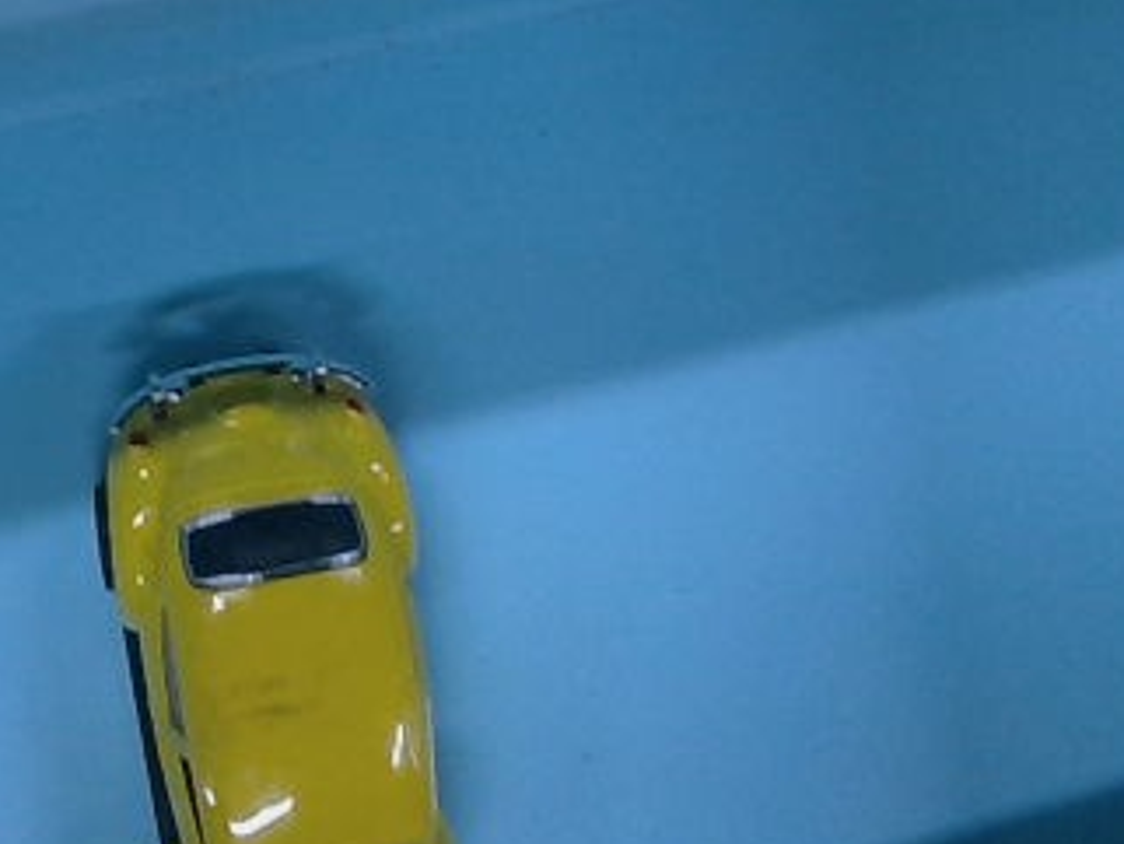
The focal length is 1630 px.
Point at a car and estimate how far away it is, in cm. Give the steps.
Pixel: (253, 516)
Endpoints: (141, 724), (424, 670)
Apparent span = √((424 − 141)² + (724 − 670)²) = 288 px
True span ≈ 4.1 cm
Distance from the camera = focal length × true span / apparent span = 1630 × 4.1 / 288 = 23.2 cm
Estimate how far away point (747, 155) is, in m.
0.253
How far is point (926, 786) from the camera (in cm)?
28.4
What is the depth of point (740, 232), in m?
0.256
